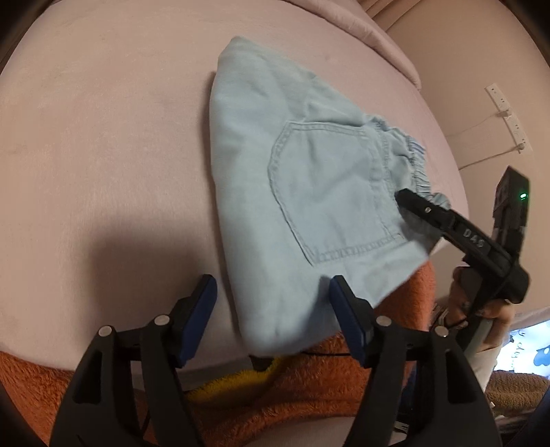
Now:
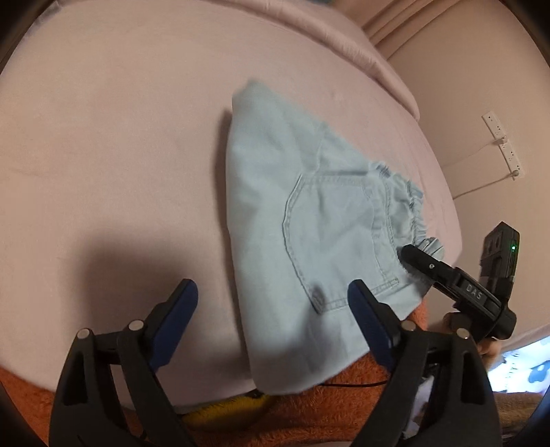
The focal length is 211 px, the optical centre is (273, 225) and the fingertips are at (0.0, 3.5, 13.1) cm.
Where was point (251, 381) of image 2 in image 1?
[242, 344]
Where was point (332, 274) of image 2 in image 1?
[327, 224]
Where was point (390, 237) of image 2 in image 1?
[390, 191]
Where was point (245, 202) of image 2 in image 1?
[228, 145]
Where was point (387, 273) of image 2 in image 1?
[389, 227]
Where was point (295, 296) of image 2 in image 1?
[284, 243]
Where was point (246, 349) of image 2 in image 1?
[234, 305]
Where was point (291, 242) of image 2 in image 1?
[278, 186]
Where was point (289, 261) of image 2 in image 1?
[277, 205]
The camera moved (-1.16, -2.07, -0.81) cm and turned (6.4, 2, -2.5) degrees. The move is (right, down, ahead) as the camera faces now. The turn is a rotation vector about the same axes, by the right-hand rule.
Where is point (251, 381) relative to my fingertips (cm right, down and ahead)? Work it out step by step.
Match in image 1: (242, 344)
Lens distortion: significant, but it mostly cancels in the depth
Corrected for the turn = (242, 344) rotated by (-6.4, -2, 2.5) degrees = (226, 376)
Disparity in x = 226 - 251 = -25 px
Pixels from centre = 226 - 273 = -47 px
Depth = (focal length × move right - pixels from centre × move ahead) / disparity = (211 × (-1.16) - (-47) × (-0.81)) / (-25) = (-244.76 - 38.07) / (-25) = -282.83 / (-25) = 11.3 cm
Right of the camera ≈ -1.5 cm
Down from the camera ≈ 10.5 cm
From the fingertips = (right, down, depth) - fingertips = (-1.5, 10.5, 11.3) - (0.0, 3.5, 13.1) = (-1.5, 7.0, -1.8) cm
Is that point where the fingertips would close? no
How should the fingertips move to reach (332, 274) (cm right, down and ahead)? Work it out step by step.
Match in image 1: (327, 224)
Lens distortion: too large to triangulate
Depth ≈ 16.0 cm
Right of the camera ≈ 4.6 cm
Down from the camera ≈ 3.9 cm
From the fingertips = (right, down, depth) - fingertips = (4.6, 3.9, 16.0) - (0.0, 3.5, 13.1) = (4.6, 0.4, 2.9) cm
Is that point where the fingertips would close? no
